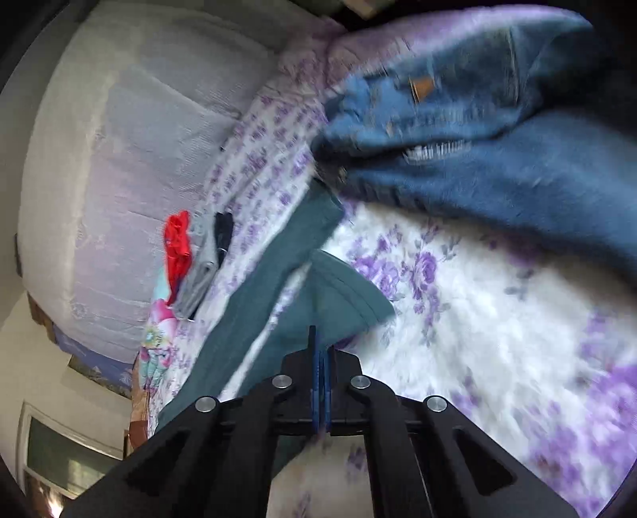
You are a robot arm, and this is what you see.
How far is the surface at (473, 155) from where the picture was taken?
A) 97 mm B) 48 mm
A)
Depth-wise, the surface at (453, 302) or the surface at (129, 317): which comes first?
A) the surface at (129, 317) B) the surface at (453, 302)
B)
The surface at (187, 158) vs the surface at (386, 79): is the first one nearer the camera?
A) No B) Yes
A)
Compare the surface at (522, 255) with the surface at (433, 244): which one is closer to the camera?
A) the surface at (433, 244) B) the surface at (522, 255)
B)
